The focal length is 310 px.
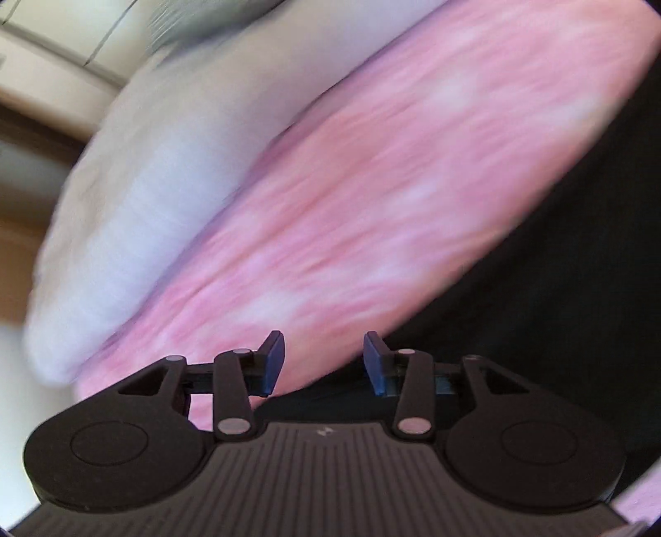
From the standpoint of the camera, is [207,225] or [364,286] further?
[207,225]

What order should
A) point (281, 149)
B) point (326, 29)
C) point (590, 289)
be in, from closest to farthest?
1. point (590, 289)
2. point (326, 29)
3. point (281, 149)

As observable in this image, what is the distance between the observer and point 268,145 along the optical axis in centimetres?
28.3

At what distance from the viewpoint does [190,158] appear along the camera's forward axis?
0.848 feet

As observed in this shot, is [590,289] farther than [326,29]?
No

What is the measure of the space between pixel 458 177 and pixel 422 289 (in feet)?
0.29

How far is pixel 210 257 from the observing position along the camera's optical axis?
0.33 m

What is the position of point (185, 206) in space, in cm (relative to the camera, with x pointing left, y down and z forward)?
(14.5, -6.6, 28.7)

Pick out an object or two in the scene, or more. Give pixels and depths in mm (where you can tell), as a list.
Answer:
- pale striped quilt (136, 198): 273 mm
- wall (25, 103)
- bedspread (351, 186): 253 mm
- garment (558, 310): 152 mm

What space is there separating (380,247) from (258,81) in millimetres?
180

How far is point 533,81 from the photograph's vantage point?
0.18 m

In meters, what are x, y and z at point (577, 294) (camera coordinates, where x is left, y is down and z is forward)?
(-0.158, 0.015, 0.145)

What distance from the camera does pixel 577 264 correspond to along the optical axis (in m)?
0.15

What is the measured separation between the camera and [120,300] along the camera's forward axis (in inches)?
13.34

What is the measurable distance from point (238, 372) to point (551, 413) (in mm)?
89

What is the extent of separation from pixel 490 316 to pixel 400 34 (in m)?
0.29

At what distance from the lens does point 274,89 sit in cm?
23.7

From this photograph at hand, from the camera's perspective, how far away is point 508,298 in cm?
17.4
